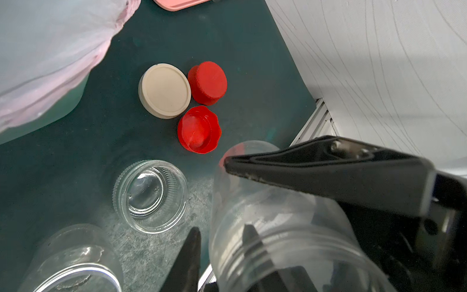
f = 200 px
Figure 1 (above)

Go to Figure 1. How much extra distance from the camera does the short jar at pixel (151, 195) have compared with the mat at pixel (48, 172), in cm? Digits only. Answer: 6.9
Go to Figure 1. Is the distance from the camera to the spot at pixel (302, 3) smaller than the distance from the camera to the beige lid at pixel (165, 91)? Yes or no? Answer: no
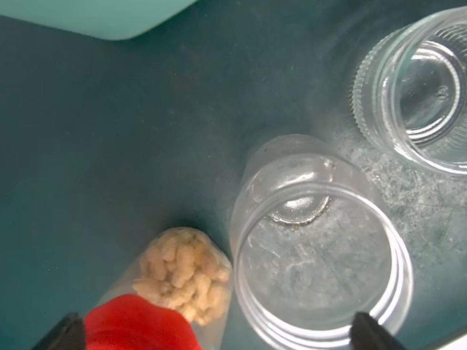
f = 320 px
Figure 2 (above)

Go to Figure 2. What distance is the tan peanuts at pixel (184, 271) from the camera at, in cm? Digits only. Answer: 20.2
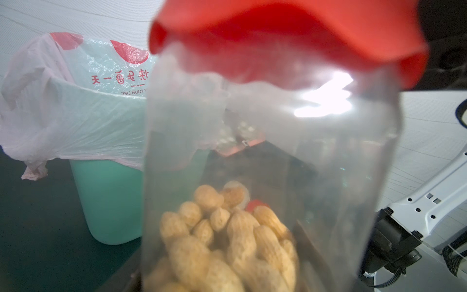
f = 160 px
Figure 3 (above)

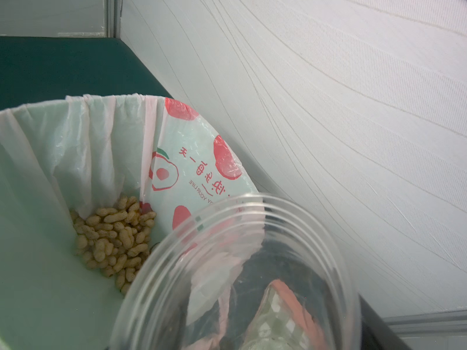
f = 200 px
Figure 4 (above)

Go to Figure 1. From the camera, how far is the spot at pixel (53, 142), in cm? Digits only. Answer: 22.0
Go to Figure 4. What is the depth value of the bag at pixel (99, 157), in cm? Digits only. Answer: 25.1
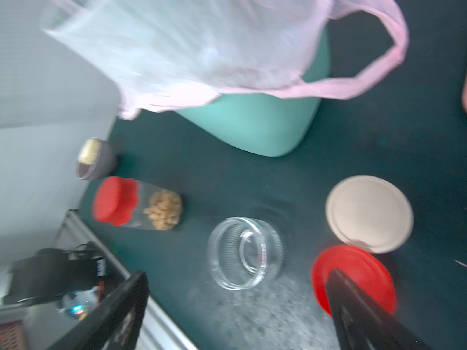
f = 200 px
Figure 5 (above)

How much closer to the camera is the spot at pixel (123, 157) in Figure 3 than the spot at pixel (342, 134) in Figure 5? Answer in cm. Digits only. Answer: 10.4
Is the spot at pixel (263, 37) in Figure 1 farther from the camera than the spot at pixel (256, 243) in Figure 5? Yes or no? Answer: yes
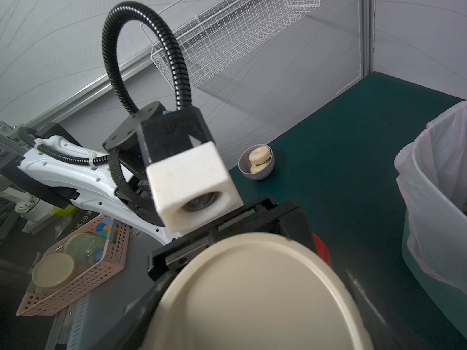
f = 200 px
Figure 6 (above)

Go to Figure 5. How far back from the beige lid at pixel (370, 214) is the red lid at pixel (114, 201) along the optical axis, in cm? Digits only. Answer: 6.9
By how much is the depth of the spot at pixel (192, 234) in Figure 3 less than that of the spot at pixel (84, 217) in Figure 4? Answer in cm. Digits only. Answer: 21.2
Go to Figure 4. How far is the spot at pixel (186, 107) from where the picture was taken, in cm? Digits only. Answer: 26.4
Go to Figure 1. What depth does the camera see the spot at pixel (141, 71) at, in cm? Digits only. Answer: 28.9
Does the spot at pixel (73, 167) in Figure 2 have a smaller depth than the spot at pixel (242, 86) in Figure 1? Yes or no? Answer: yes
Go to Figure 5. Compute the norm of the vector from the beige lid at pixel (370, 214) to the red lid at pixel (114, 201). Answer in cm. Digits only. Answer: 33.5
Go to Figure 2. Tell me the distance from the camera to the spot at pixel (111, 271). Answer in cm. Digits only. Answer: 27.0
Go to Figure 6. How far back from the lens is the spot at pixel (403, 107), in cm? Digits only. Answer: 53.8
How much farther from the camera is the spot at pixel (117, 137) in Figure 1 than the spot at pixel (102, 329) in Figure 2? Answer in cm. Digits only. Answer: 12.3
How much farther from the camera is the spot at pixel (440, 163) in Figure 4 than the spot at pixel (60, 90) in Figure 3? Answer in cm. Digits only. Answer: 18.4
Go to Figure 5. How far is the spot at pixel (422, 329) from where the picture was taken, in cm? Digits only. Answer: 18.8
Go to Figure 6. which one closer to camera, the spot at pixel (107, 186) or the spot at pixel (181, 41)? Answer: spot at pixel (107, 186)
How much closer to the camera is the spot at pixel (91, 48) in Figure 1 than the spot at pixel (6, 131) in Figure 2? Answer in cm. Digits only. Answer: 16.7
